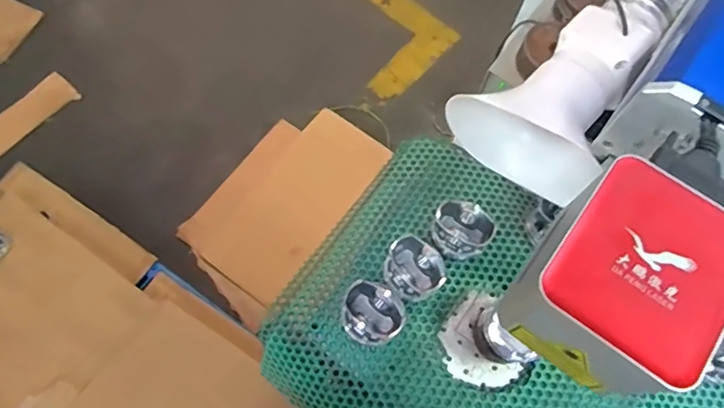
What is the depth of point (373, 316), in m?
0.613
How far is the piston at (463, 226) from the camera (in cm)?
67.9
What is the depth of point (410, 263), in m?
0.639
